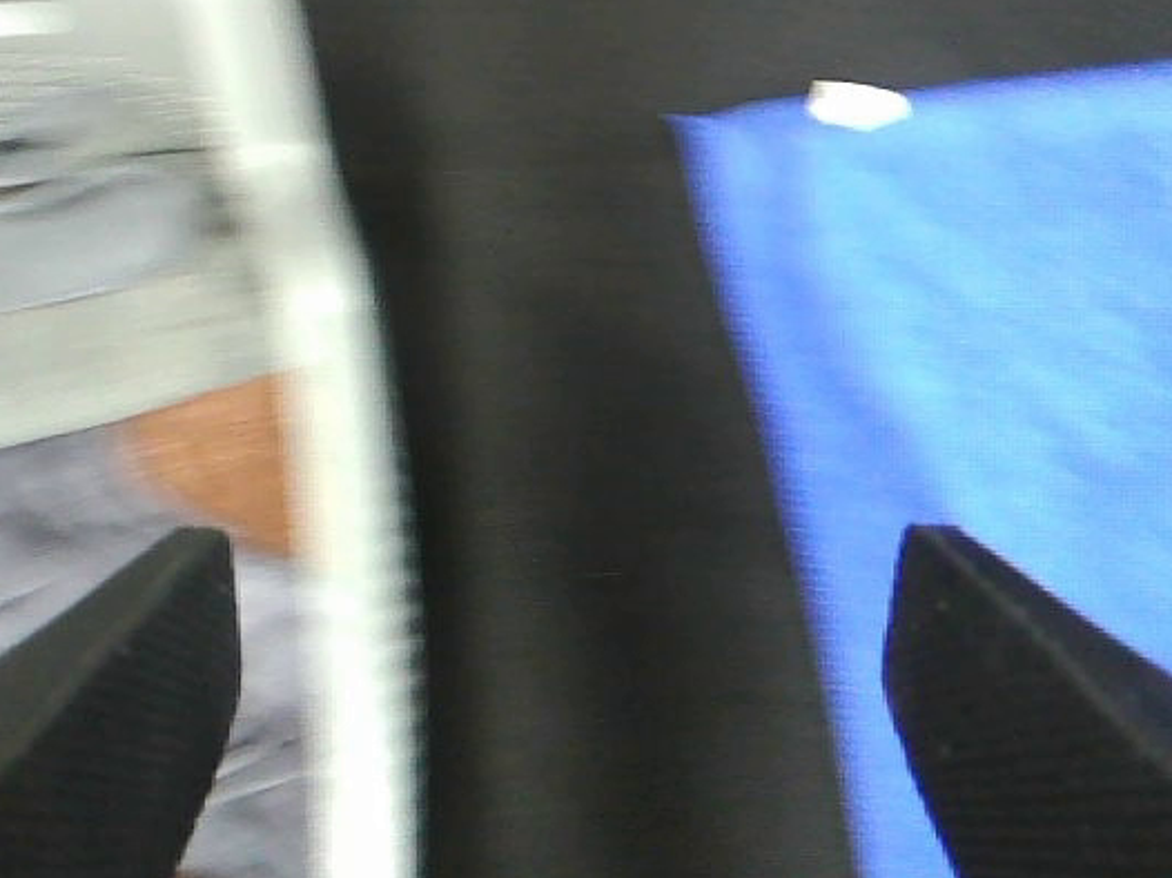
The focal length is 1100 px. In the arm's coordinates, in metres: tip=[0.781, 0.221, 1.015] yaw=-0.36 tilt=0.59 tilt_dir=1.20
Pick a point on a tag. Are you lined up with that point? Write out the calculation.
Tag: at (858, 105)
Spot straight below the gripper: (538, 581)
Error right in the image ≈ 0.125 m
Error up in the image ≈ 0.188 m
Image right, in the arm's axes = (cos(yaw), sin(yaw)) = (cos(-0.36), sin(-0.36)) = (0.936, -0.352)
Image up, in the arm's axes = (-sin(yaw), cos(yaw)) = (0.352, 0.936)
Move = error right * image right + error up * image up = 0.125 * (0.936, -0.352) + 0.188 * (0.352, 0.936) = (0.183, 0.132) m
Target = tip + move = (0.781, 0.221) + (0.183, 0.132) = (0.964, 0.353) m
Distance to move = sqrt(0.183^2 + 0.132^2) = 0.226 m
Lined up (within 0.02 m)? 0.226 >= 0.02, so no
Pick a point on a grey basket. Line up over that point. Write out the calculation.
Grey basket: at (324, 344)
Spot straight below the gripper: (538, 581)
Error right in the image ≈ -0.056 m
Error up in the image ≈ 0.058 m
Image right, in the arm's axes = (cos(yaw), sin(yaw)) = (cos(-0.36), sin(-0.36)) = (0.936, -0.352)
Image up, in the arm's axes = (-sin(yaw), cos(yaw)) = (0.352, 0.936)
Move = error right * image right + error up * image up = -0.056 * (0.936, -0.352) + 0.058 * (0.352, 0.936) = (-0.032, 0.074) m
Target = tip + move = (0.781, 0.221) + (-0.032, 0.074) = (0.749, 0.295) m
Distance to move = sqrt((-0.032)^2 + 0.074^2) = 0.081 m
Lined up before the move (within 0.02 m)? 0.081 >= 0.02, so no
